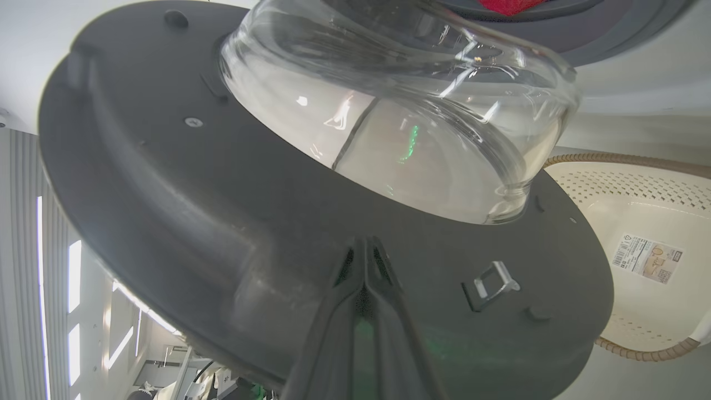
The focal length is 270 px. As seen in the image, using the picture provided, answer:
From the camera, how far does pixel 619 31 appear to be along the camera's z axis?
21.5 cm

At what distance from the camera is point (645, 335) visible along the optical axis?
10.84 inches

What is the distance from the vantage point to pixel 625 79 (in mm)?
275

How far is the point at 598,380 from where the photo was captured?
16.00 inches

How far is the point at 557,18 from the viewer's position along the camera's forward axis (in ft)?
0.858

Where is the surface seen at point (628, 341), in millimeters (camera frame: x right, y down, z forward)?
(292, 151, 278)

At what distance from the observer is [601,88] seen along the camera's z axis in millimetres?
307

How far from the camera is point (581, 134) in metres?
0.416

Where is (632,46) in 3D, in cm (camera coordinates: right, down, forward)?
(24.4, -13.5, 22.7)

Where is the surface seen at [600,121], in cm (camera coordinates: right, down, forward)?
(36.1, -11.5, 39.0)

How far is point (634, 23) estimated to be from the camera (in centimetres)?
20.0

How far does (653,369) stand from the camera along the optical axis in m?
0.354
